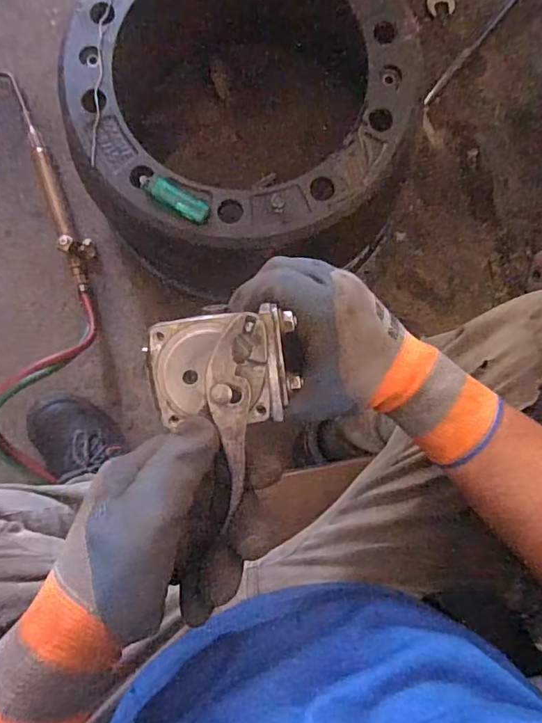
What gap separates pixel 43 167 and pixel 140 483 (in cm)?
71.4

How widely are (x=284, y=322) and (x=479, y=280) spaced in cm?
61.5

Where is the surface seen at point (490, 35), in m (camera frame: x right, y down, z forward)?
(0.358, -0.534, 0.804)

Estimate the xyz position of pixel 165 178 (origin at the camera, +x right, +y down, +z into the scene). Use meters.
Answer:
(-0.112, -0.196, 0.540)

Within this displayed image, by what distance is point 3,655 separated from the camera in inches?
9.52

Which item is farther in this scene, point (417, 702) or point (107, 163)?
point (107, 163)

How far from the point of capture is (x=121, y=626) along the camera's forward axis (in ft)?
0.764

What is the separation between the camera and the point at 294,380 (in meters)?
0.297

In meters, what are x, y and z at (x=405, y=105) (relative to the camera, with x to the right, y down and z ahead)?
(0.151, -0.287, 0.556)

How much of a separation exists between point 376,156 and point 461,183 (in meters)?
0.326

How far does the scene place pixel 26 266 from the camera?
800mm

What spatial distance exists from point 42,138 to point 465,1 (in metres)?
0.717

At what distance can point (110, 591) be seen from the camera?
0.229 metres

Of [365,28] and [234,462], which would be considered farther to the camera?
[365,28]

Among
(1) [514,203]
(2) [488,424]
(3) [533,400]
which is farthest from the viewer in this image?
(1) [514,203]

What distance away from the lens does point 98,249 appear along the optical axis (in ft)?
2.608

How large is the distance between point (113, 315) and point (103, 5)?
0.418 metres

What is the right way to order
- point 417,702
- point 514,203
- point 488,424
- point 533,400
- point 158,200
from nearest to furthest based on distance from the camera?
point 417,702 → point 488,424 → point 533,400 → point 158,200 → point 514,203

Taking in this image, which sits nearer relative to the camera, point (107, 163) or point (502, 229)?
point (107, 163)

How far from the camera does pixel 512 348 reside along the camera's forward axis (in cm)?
38.0

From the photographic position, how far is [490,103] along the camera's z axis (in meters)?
0.811

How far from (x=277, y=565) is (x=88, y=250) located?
0.565 metres

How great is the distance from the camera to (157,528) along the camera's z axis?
238 mm
